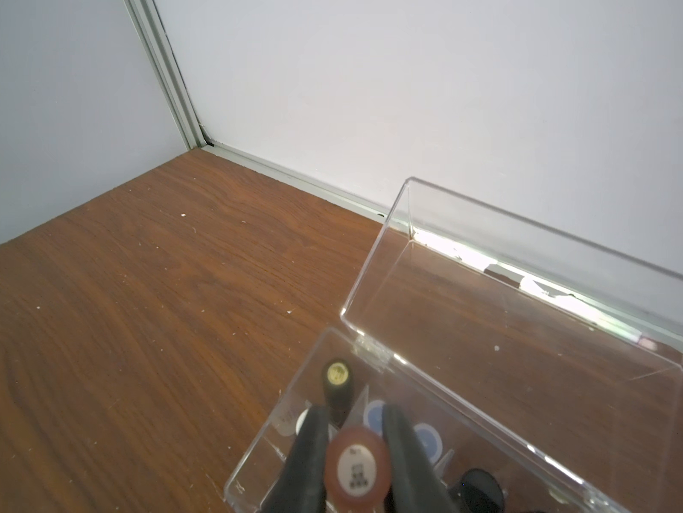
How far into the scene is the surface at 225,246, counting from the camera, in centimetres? About 39 centimetres.
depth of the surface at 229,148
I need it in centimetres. About 57 centimetres.
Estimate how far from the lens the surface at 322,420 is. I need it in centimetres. About 8 centimetres.
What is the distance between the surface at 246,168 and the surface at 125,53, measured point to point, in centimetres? About 23 centimetres.
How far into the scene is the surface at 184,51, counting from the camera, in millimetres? About 482 millimetres.
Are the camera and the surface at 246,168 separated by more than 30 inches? No.
